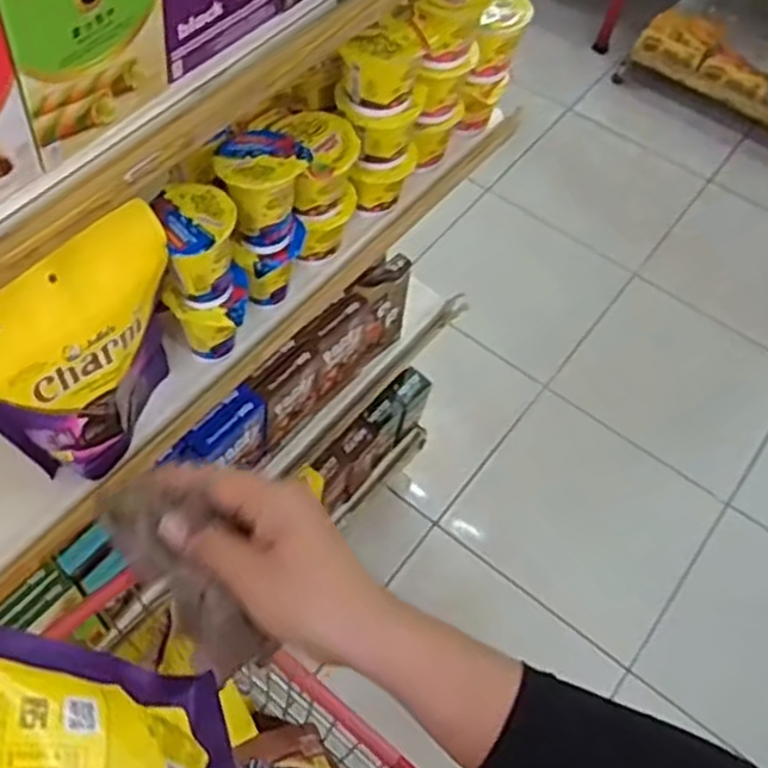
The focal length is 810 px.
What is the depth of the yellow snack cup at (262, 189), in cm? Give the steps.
Opposite edges: (264, 127), (264, 253)
Actual span ≈ 9.7 cm
Span in the image = 253 − 127 = 126 px
Distance from the camera = focal length × actual span / span in the image = 810 × 9.7 / 126 = 62.4 cm
